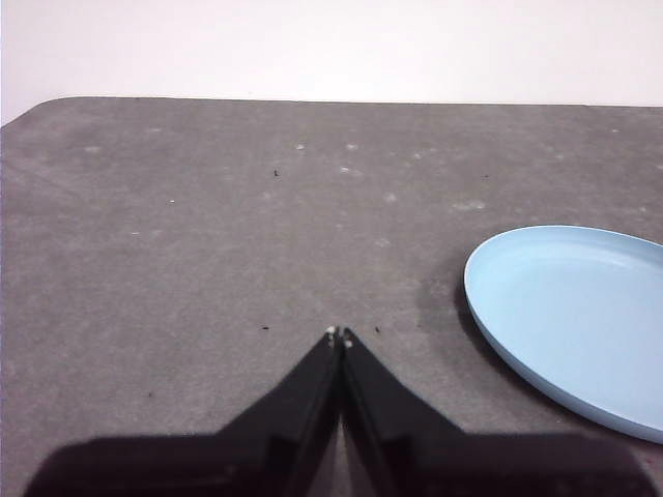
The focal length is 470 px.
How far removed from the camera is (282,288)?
0.338 metres

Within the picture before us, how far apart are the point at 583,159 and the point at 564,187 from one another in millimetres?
99

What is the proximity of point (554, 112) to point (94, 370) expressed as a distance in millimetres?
726

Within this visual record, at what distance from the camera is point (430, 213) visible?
445 millimetres

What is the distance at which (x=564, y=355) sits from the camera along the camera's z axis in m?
0.288

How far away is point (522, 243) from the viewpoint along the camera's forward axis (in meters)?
0.367

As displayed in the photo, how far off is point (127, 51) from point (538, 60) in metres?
0.617

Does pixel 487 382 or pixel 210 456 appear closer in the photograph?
pixel 210 456

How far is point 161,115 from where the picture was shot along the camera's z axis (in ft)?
2.127

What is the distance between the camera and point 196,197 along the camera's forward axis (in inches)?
17.77

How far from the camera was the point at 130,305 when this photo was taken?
315mm

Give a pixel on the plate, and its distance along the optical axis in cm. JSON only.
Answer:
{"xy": [581, 315], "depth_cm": 32.0}

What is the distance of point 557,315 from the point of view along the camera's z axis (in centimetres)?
31.9

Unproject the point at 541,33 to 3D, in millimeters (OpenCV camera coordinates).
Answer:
(304, -326, 713)

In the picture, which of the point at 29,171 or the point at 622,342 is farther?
the point at 29,171

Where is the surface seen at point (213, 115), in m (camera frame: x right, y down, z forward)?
(-0.175, -0.187, 0.658)

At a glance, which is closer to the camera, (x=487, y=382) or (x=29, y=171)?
(x=487, y=382)

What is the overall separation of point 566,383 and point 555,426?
30 millimetres
